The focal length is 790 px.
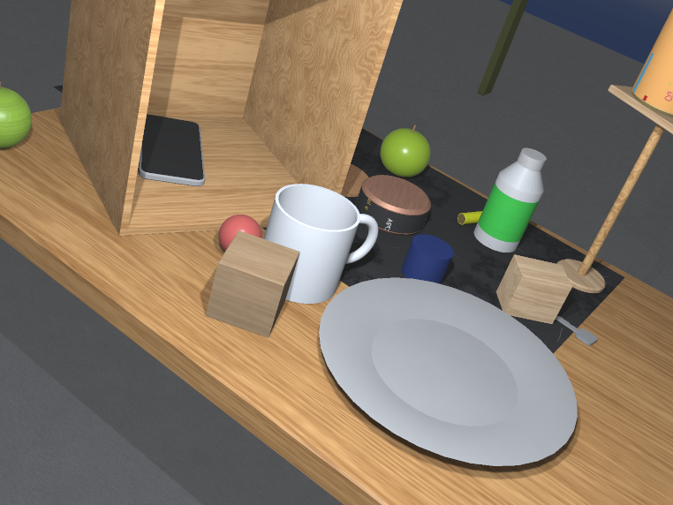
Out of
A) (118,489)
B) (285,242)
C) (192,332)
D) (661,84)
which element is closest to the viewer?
(192,332)

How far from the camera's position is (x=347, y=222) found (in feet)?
2.524

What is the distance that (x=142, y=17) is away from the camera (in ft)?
2.187

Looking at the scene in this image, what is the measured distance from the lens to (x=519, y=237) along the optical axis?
0.945 meters

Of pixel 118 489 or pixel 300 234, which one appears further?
pixel 118 489

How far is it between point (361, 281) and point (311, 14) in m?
0.309

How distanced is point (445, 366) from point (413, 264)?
0.460 feet

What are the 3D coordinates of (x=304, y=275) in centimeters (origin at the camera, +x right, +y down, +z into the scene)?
(-3.0, 2.2, 73.2)

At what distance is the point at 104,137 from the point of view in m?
0.778

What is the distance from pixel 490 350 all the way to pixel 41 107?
1.941 m

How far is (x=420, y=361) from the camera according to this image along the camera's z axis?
0.720 metres

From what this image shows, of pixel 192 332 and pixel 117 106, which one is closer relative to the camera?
pixel 192 332

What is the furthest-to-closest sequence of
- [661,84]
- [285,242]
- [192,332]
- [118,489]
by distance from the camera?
[118,489] > [661,84] > [285,242] > [192,332]

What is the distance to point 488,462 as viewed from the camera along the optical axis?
0.620 meters

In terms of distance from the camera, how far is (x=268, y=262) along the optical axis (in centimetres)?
68.6

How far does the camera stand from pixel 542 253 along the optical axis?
97.2cm

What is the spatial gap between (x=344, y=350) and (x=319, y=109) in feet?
1.024

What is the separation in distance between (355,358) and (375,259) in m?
0.188

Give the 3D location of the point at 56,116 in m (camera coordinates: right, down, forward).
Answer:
(-0.327, -0.159, 0.921)

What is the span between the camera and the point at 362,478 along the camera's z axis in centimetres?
59.0

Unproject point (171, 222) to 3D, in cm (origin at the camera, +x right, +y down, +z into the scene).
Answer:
(-16.5, -3.1, 79.0)

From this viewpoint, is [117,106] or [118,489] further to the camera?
[118,489]

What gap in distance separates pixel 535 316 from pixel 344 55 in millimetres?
342
